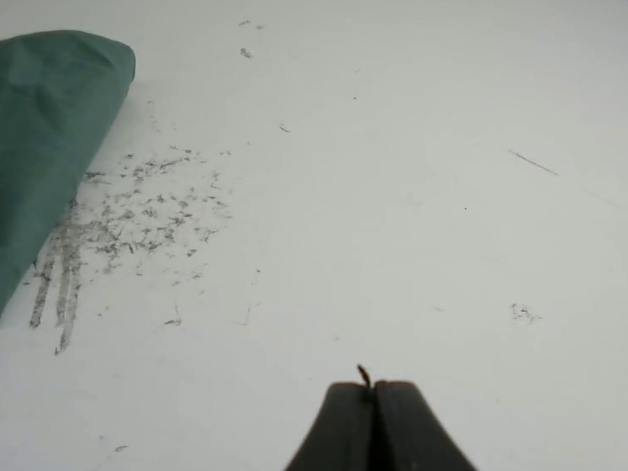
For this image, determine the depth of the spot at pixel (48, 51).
19.3 inches.
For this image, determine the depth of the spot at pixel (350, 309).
15.1 inches.
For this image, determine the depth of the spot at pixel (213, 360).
13.9 inches.
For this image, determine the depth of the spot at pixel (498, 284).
15.8 inches.
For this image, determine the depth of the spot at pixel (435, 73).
24.5 inches.
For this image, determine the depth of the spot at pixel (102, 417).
12.7 inches.
